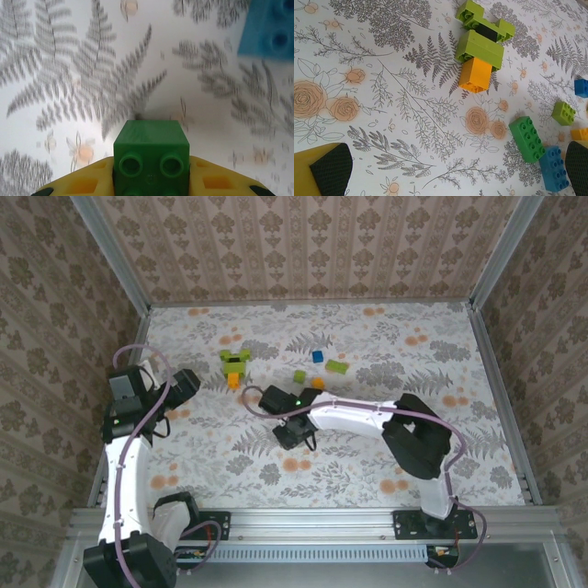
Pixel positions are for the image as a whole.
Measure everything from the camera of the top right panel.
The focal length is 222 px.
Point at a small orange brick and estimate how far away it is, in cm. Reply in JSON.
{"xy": [475, 74], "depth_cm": 30.3}
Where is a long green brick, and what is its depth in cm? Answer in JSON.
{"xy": [526, 138], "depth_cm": 32.8}
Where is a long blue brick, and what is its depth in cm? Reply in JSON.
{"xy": [553, 167], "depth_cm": 34.1}
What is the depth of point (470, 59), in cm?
32.3
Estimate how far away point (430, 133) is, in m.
0.284
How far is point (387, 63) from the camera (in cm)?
28.1
